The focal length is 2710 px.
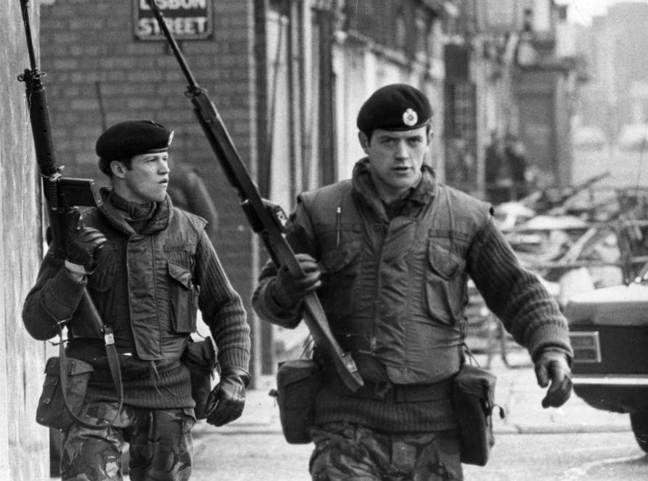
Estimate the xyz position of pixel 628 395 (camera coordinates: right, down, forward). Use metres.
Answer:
(1.59, 0.80, 14.11)

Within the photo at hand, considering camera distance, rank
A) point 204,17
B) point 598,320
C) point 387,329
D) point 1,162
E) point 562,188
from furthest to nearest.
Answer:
point 562,188 > point 204,17 > point 598,320 > point 1,162 > point 387,329

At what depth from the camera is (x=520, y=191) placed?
90.5ft

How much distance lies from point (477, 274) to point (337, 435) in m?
0.69

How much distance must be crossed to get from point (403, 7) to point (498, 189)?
398cm

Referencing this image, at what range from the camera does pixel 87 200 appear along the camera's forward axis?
8613 mm

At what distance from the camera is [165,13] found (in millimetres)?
17396

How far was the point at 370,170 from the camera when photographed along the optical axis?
27.5ft

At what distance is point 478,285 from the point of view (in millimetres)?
8487

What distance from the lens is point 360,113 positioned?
843cm

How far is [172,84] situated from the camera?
1818 cm

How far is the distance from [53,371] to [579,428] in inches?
326

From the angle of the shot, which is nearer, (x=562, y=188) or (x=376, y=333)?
(x=376, y=333)

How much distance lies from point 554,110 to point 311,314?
16.8m

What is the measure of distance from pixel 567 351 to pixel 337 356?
703 millimetres

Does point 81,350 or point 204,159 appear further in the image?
point 204,159

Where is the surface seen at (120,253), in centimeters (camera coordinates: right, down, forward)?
(-66, 4, 884)

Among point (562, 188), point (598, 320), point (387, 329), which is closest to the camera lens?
point (387, 329)

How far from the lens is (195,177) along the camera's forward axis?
53.5 ft

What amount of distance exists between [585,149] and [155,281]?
53.6ft

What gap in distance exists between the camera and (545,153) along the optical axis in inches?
1122

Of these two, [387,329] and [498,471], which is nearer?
[387,329]

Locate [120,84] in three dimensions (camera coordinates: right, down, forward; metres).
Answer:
(-1.37, -1.05, 18.21)
